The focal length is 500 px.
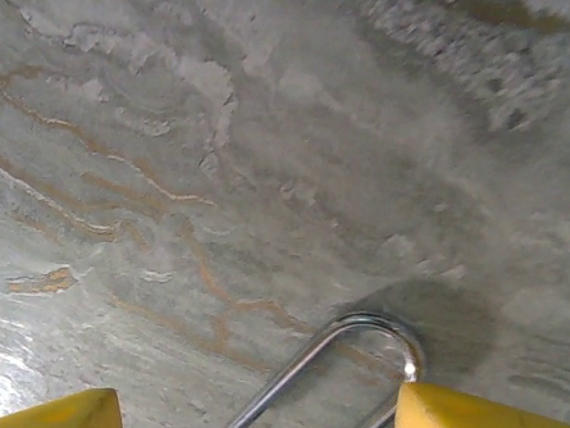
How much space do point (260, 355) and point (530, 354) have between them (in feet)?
0.19

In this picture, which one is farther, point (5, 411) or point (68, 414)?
point (5, 411)

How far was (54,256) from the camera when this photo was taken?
12.6 centimetres

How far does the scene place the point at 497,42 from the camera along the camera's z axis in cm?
8.5

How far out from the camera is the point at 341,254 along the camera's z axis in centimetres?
10.4

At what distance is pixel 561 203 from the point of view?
0.09 meters

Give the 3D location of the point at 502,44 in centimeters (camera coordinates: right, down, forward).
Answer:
(3.6, -2.8, 8.5)

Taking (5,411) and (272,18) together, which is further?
(5,411)

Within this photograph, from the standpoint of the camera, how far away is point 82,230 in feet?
0.40

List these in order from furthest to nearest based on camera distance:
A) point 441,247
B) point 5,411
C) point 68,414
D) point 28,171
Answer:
point 5,411 > point 28,171 > point 441,247 > point 68,414

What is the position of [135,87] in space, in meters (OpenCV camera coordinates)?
(-0.032, -0.027, 0.105)

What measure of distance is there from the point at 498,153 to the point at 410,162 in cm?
1.5

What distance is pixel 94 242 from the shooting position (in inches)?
4.76

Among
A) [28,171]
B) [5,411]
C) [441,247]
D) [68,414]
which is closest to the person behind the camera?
[68,414]

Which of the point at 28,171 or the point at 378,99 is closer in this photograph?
the point at 378,99

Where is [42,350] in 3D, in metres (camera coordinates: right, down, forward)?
(-0.070, 0.039, 0.138)

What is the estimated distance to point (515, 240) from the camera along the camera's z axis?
3.70 inches

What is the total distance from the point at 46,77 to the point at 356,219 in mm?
76

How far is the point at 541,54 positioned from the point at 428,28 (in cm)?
1.8

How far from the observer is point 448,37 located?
0.283ft

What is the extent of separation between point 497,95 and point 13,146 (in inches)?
4.24

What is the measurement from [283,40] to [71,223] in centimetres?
6.9

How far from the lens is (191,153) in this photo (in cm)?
10.6
